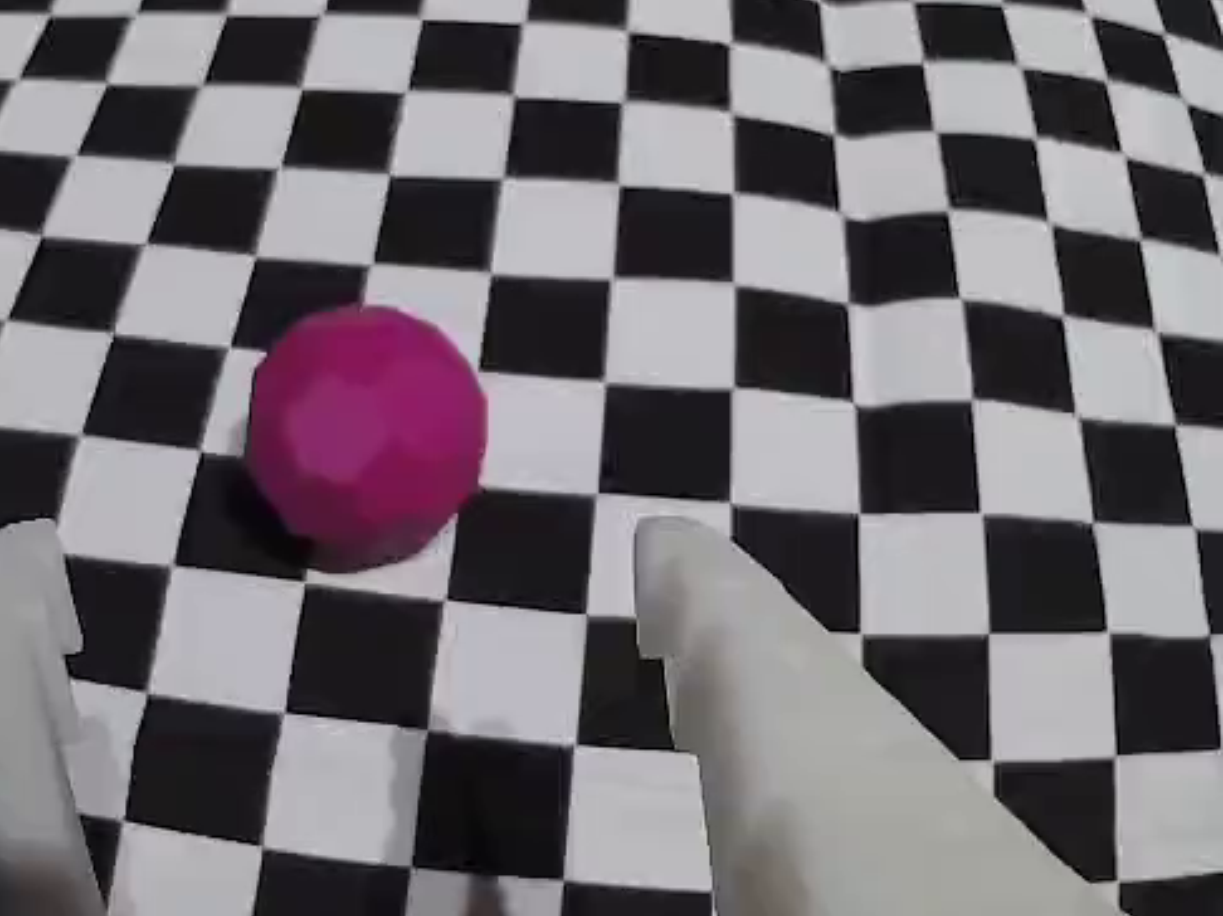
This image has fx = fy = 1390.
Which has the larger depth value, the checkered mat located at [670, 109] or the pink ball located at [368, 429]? the checkered mat
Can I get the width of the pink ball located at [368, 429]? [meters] approximately 0.034 meters
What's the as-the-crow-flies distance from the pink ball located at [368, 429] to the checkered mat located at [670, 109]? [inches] approximately 4.1 inches
